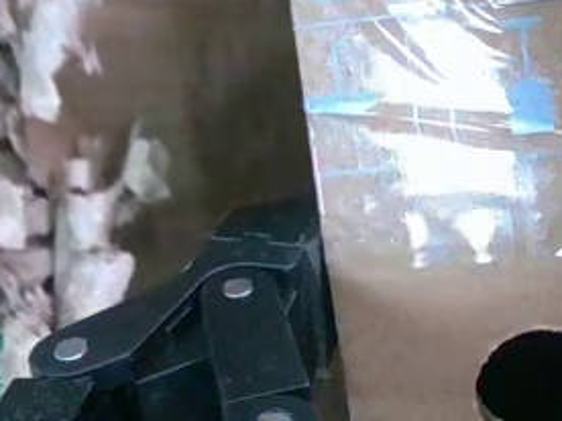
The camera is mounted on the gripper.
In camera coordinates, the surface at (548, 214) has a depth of thirteen centimetres.
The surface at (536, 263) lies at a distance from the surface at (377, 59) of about four centimetres.
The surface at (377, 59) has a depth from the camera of thirteen centimetres.
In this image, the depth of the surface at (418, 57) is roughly thirteen centimetres.
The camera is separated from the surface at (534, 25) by twelve centimetres.
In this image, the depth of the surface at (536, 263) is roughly thirteen centimetres.
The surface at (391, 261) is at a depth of fourteen centimetres.
